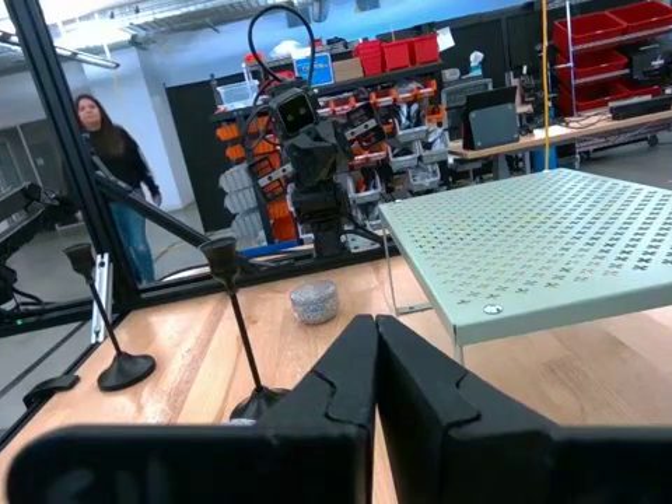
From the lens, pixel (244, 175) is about 2.82 m away.
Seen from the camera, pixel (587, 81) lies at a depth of 3.67 m.
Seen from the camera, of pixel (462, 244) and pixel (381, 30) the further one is pixel (381, 30).
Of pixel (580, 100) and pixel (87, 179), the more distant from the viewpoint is pixel (580, 100).
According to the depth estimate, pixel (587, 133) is 2.22 m from the camera.
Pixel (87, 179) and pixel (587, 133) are 2.27 m apart.
